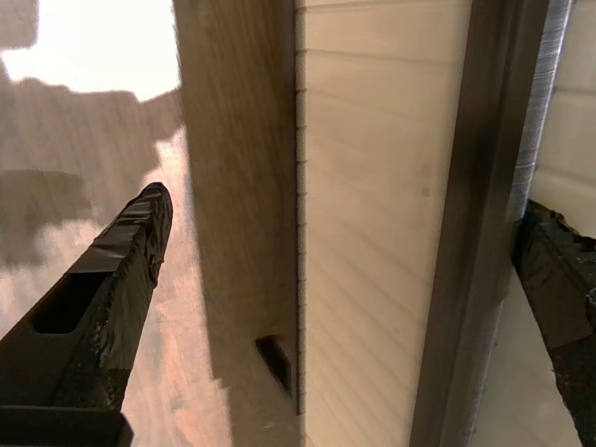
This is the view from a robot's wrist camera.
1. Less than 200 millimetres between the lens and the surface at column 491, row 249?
Yes
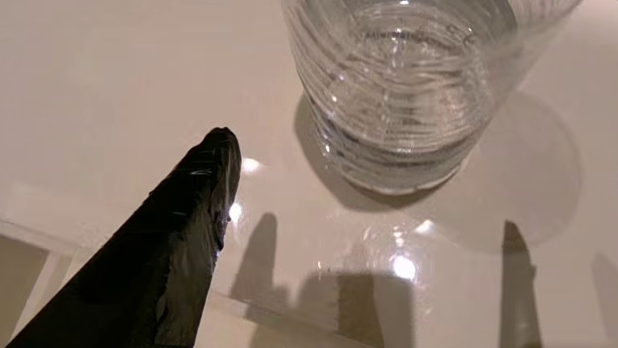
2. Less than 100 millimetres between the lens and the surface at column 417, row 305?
No
